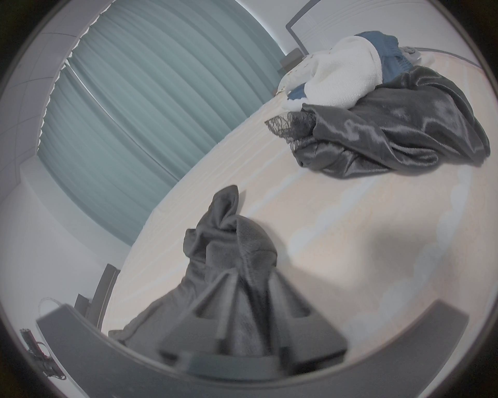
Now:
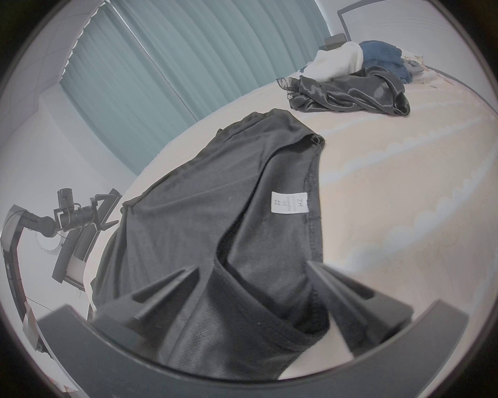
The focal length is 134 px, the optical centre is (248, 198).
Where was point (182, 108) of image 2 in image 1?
[159, 170]
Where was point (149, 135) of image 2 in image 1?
[133, 203]
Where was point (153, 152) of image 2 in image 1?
[141, 220]
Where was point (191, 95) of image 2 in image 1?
[165, 154]
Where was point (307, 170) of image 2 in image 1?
out of view
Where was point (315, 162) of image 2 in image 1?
out of view
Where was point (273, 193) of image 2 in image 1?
out of view
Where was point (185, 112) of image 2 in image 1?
[163, 173]
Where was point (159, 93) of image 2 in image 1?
[133, 158]
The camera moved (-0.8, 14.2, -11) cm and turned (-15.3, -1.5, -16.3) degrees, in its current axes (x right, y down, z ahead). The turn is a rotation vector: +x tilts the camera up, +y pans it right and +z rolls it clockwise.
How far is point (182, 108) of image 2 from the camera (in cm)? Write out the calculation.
Same point in image 1: (159, 170)
Lens distortion: too large to triangulate
Estimated depth ≈ 125.6 cm
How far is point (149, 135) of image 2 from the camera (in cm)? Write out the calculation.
Same point in image 1: (133, 203)
Lens distortion: too large to triangulate
Estimated depth ≈ 147.6 cm
